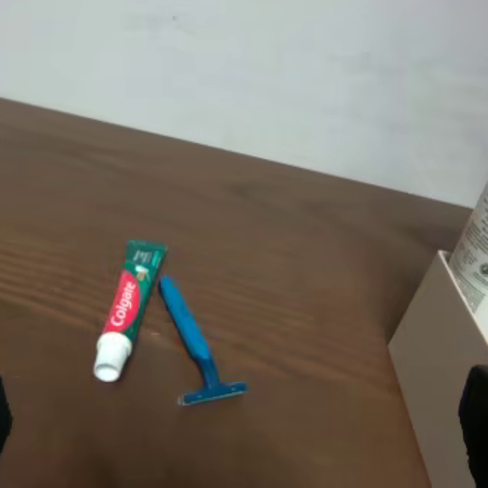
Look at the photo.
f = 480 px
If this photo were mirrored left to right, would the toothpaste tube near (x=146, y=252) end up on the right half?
yes
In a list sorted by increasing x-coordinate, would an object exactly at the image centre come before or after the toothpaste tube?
after
